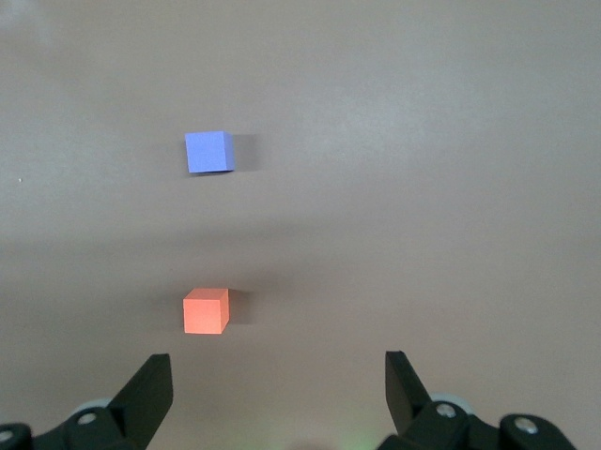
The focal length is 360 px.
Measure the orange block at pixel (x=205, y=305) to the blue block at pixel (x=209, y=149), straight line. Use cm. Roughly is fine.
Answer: 25
